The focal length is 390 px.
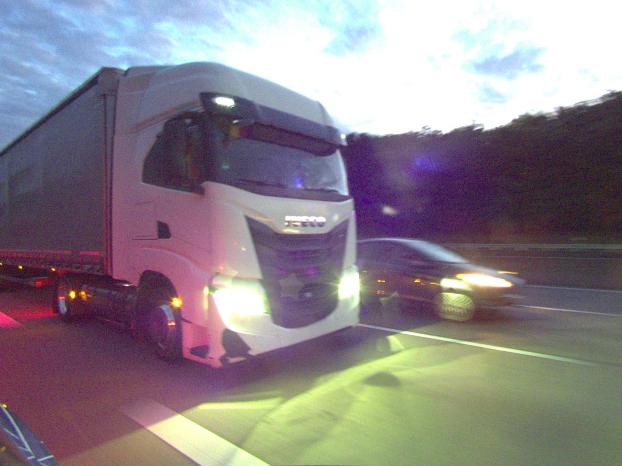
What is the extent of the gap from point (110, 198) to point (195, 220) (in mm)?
1173

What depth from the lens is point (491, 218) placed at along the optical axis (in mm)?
36714

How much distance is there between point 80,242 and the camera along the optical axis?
21.6ft

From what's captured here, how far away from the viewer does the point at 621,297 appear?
870 cm

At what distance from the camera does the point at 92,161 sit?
6.03 meters

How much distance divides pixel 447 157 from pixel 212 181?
127 feet

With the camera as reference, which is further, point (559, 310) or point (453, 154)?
point (453, 154)

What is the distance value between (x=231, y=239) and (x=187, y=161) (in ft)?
4.97

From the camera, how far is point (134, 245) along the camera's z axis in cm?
541

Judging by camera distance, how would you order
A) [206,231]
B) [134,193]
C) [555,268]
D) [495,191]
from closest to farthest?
[134,193], [206,231], [555,268], [495,191]

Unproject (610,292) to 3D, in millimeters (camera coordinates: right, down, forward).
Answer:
(7513, 1452, 9518)

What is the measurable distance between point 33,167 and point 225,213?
17.1 ft

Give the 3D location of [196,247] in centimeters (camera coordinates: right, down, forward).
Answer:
(-174, 22, 595)

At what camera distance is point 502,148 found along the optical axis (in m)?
37.0

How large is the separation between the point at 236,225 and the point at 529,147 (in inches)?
1433

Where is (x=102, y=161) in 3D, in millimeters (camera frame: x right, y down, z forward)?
(-2923, -972, 5525)

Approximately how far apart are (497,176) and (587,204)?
7.85m

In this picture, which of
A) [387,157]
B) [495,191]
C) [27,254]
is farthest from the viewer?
[387,157]

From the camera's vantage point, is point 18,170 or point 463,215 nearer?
point 18,170

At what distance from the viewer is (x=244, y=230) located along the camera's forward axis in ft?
21.5

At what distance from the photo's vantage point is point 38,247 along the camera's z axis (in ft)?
26.8

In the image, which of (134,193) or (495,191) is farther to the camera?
(495,191)

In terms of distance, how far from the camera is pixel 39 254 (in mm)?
8199
